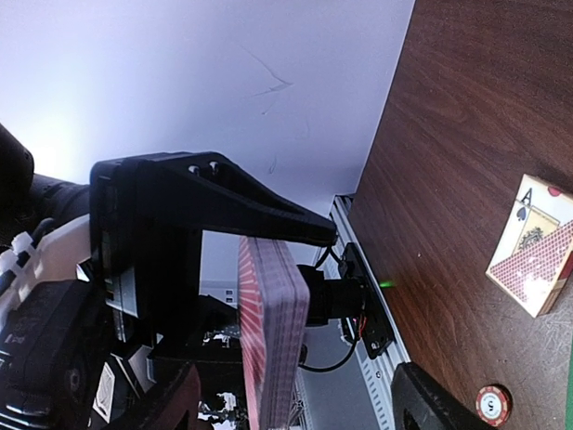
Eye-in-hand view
Measured from the camera, the surface at 285,95 is 48.3 centimetres away.
The surface at 360,308 lies at roughly 46.2 centimetres from the camera.
From the viewpoint of this photo, the surface at 436,277 is 32.3 centimetres away.
In camera coordinates, the surface at 351,327 has a depth of 52.7 centimetres.
The depth of the surface at 469,310 is 26.6 centimetres.
